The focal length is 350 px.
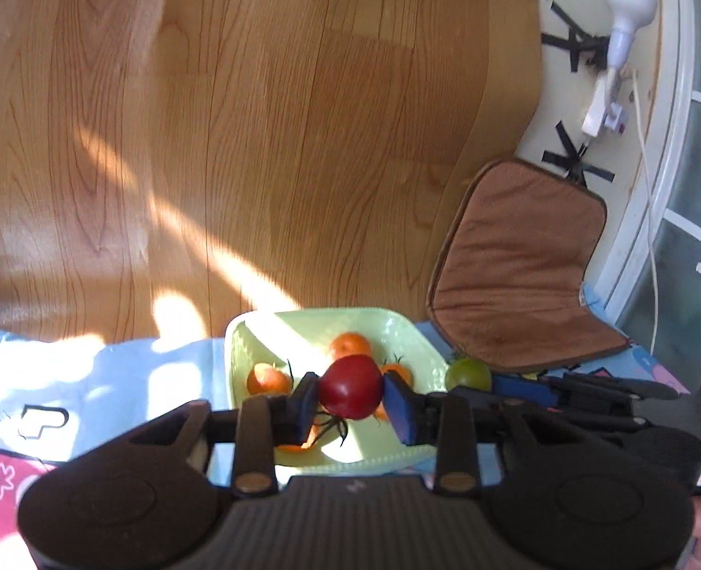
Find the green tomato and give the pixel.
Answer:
(469, 373)

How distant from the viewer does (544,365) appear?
0.369m

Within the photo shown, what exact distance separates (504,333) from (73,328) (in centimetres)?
52.4

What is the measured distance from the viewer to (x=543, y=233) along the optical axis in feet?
1.509

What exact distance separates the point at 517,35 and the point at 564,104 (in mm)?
149

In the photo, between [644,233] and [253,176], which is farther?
[644,233]

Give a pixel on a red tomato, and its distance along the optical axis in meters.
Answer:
(351, 387), 0.135 meters

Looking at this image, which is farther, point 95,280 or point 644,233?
point 644,233

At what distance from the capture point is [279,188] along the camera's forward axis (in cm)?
32.6

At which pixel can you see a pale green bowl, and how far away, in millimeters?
(408,337), 323 millimeters

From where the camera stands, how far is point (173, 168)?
280mm

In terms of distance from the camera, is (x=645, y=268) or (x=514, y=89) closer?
(x=514, y=89)

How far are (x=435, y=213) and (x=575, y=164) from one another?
0.269 m

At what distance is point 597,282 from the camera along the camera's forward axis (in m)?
0.631

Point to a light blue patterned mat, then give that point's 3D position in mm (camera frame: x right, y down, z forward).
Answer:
(92, 379), at (-236, 83, 243)

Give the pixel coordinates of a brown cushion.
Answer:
(519,263)

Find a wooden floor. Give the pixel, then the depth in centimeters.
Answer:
(278, 143), 29.8 centimeters

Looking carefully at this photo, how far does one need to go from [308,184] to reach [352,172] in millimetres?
47

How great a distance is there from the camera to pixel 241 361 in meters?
0.274

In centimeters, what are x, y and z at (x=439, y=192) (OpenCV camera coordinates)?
(10.5, -11.0, 39.2)

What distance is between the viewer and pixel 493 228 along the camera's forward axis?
0.423m

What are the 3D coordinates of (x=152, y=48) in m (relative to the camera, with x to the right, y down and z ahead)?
(-0.174, -0.209, 0.214)

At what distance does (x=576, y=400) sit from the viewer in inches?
6.63
